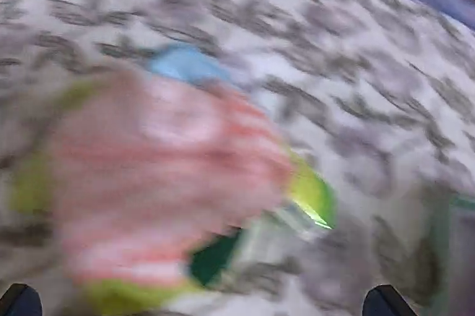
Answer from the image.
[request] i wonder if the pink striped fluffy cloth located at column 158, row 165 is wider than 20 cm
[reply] No
